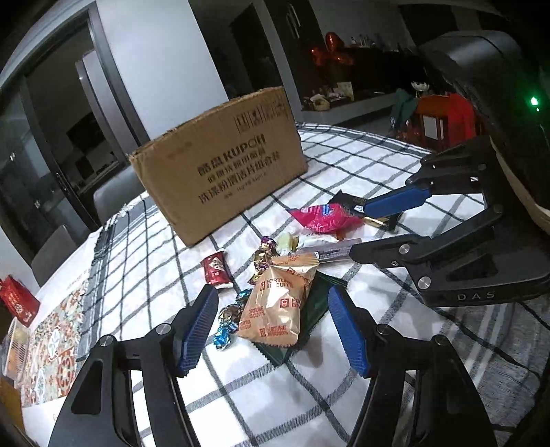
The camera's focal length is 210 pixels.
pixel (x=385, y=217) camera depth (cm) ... 21.3
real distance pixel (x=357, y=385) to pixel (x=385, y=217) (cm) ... 17.4
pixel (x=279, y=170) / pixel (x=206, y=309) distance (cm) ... 26.1
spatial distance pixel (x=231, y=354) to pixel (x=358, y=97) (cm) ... 303.6
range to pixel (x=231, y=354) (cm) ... 16.4
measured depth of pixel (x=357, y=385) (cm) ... 11.5
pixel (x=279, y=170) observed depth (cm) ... 31.7
